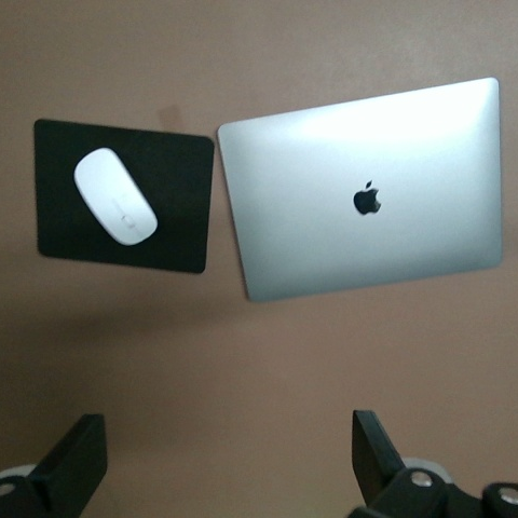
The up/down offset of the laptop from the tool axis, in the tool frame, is 11.4 centimeters up.
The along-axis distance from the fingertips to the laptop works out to 31.9 centimeters.
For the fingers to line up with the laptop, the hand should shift 13.0 centimeters right.
